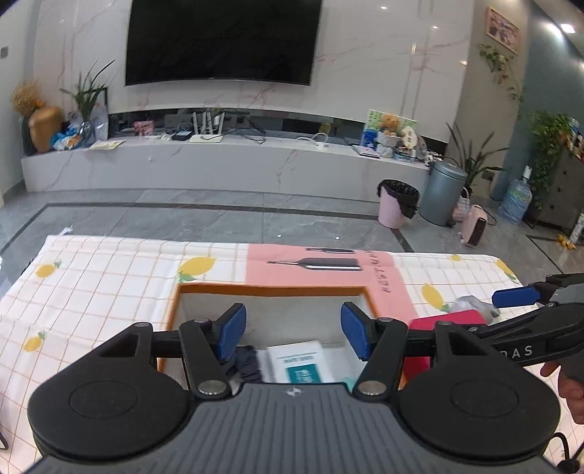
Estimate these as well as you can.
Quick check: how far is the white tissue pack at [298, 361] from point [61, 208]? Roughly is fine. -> 179cm
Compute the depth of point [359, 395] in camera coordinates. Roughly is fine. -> 6cm
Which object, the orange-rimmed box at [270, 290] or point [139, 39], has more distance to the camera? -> Point [139, 39]
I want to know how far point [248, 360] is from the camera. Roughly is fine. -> 29cm
